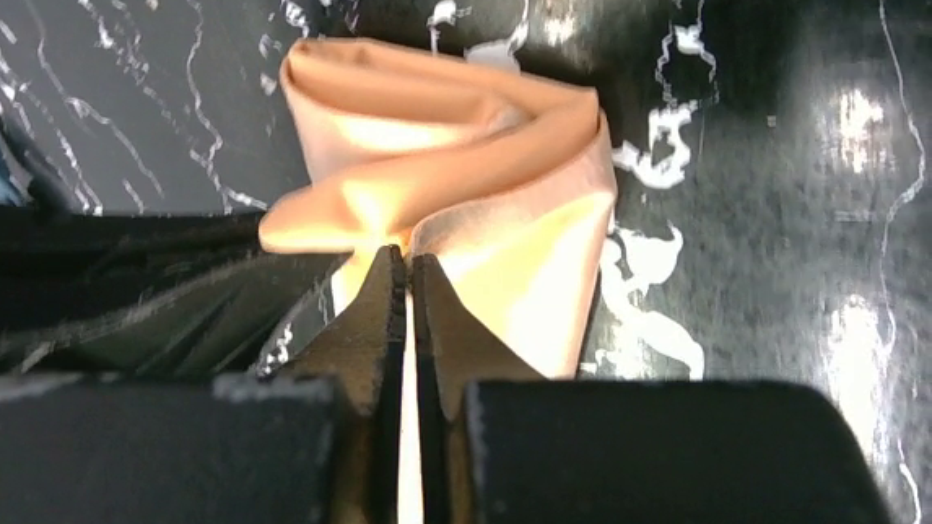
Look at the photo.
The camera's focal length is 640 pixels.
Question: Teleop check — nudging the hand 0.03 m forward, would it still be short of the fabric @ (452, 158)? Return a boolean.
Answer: False

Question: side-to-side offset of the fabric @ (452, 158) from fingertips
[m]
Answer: right: 0.010

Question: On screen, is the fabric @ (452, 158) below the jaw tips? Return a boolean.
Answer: False

